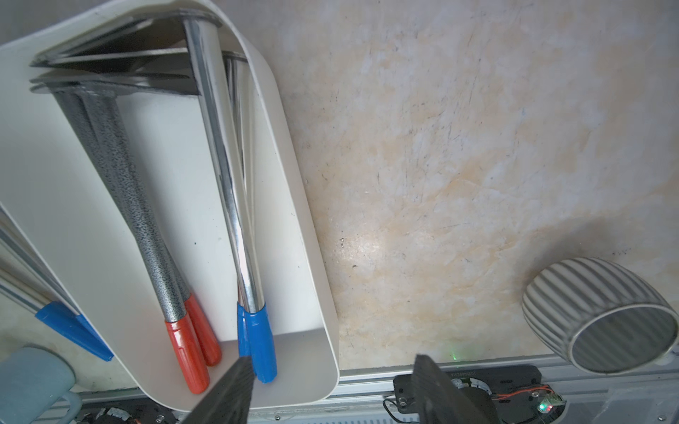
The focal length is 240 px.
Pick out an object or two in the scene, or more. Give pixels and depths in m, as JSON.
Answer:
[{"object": "striped cup", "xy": [595, 316], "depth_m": 0.204}]

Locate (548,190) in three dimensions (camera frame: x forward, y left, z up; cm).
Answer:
(24.1, -21.6, 3.0)

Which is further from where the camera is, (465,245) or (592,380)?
(592,380)

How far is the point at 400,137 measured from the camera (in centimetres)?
23.4

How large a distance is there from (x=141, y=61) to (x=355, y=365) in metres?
0.407

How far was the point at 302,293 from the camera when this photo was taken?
0.311 m

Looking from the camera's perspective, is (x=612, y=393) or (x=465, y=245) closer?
(x=465, y=245)

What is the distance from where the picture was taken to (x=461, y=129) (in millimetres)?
226

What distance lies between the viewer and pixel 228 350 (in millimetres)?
349

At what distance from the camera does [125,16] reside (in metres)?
0.146

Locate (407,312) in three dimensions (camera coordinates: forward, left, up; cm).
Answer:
(31.4, -9.6, -11.2)

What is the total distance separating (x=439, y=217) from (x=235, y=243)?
0.212 metres

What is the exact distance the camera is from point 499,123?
8.73 inches

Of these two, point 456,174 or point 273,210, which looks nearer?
point 456,174

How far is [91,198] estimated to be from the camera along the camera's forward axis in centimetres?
25.3

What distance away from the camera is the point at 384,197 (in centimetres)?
25.8

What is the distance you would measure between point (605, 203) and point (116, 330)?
1.741ft

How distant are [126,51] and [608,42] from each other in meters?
0.378
